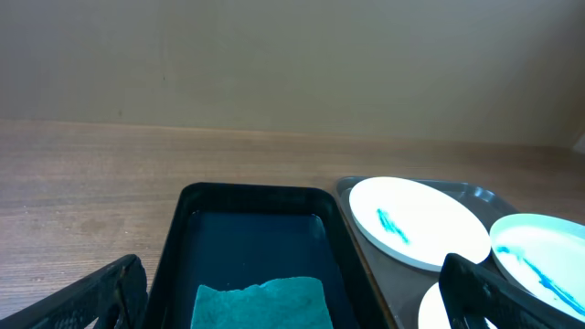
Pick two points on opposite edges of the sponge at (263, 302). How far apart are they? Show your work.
Real size ≈ 10.8 cm
Edges: (195, 302), (324, 302)
Size in pixels = 324 - 195 = 129 px
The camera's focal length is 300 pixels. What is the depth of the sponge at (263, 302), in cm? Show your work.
Depth = focal length · real size / size in pixels = 300 · 10.8 / 129 = 25.1 cm
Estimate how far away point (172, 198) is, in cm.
39.5
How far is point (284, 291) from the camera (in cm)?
25.6
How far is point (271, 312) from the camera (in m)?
0.238
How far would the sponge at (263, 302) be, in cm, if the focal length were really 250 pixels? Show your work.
Depth = focal length · real size / size in pixels = 250 · 10.8 / 129 = 20.9 cm
